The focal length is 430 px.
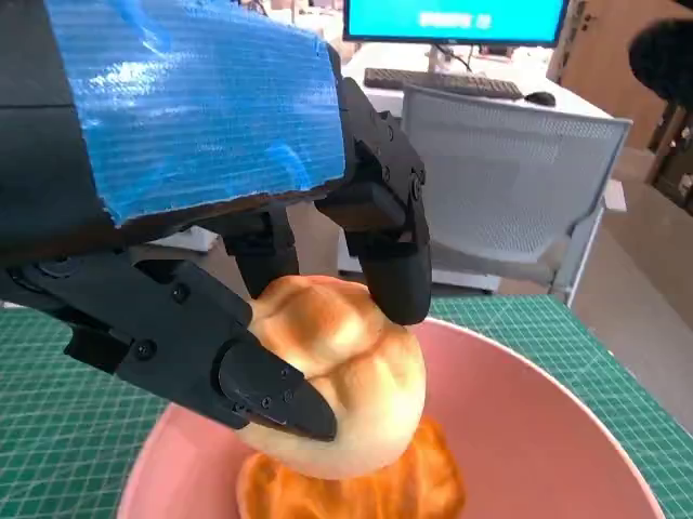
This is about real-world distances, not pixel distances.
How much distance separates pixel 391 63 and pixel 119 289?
1472mm

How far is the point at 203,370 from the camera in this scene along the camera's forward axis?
0.091 metres

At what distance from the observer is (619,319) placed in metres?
1.706

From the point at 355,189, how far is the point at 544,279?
3.589ft

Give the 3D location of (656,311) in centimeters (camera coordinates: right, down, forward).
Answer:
(131.1, 21.0, 176.9)

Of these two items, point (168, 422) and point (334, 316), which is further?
point (168, 422)

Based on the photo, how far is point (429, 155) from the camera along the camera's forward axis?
40.22 inches

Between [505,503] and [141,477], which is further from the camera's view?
[505,503]

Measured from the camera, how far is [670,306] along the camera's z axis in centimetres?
181.6

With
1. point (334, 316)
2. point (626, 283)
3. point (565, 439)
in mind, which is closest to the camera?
point (334, 316)

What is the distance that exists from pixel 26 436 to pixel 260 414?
0.832 ft

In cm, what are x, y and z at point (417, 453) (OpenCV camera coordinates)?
(3.7, 9.9, 21.9)

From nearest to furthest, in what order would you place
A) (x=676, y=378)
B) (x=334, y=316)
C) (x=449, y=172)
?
(x=334, y=316) < (x=449, y=172) < (x=676, y=378)

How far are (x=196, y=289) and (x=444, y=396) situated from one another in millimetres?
187

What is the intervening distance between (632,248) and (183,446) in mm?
2650

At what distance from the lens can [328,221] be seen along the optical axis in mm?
2182

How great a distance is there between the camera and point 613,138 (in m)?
0.847

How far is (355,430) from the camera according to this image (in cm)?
13.3

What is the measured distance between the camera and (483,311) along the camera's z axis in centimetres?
41.5

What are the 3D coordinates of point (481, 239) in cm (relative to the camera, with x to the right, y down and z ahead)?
(34.6, -5.8, 108.0)

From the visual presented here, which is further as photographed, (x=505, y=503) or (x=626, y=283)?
(x=626, y=283)

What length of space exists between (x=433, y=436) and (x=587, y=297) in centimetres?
188.5

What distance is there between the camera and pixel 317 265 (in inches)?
71.64
